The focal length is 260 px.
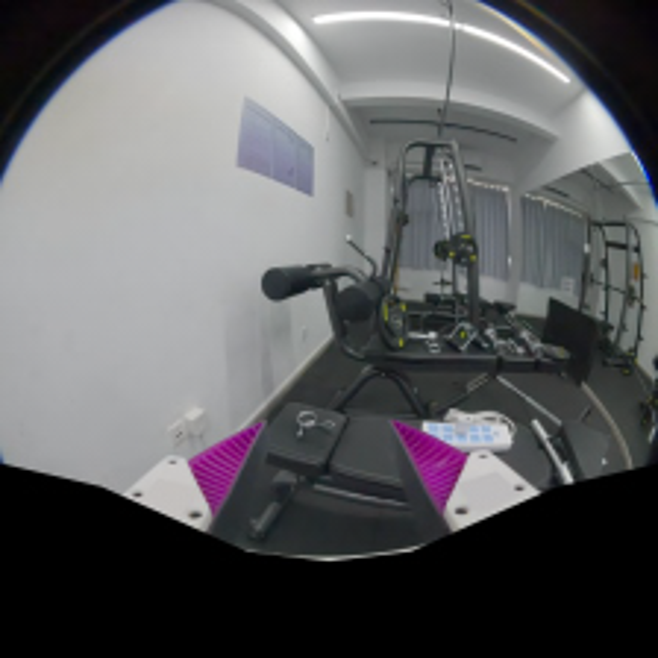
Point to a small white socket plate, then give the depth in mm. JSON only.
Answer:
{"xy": [195, 421], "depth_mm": 913}

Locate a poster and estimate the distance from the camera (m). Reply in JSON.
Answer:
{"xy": [274, 142], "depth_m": 1.206}

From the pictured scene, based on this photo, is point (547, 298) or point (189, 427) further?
point (547, 298)

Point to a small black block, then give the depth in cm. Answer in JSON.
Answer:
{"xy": [298, 436], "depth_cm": 71.8}

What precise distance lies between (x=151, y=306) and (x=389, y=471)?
2.913 ft

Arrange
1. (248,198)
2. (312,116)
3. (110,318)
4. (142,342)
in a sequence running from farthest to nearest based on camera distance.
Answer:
(312,116)
(248,198)
(142,342)
(110,318)

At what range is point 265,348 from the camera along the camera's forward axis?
153.8cm

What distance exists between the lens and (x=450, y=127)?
2567 mm

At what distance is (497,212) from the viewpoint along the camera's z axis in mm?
3669

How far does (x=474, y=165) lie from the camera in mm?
3248

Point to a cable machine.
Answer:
[442,230]

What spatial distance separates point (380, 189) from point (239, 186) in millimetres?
3430

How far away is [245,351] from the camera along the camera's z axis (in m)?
1.330

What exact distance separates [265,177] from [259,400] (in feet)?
4.379

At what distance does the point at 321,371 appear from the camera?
2184 millimetres

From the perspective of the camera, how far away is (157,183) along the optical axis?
60.4cm

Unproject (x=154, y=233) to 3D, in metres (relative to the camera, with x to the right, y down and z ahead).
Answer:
(-0.583, -0.314, 0.663)

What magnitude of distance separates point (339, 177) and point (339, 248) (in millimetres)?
812

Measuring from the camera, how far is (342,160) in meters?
2.456

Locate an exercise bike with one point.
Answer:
(324, 289)

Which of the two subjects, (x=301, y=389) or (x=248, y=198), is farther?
(x=301, y=389)

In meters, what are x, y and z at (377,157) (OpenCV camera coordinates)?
(0.812, -2.882, 3.585)
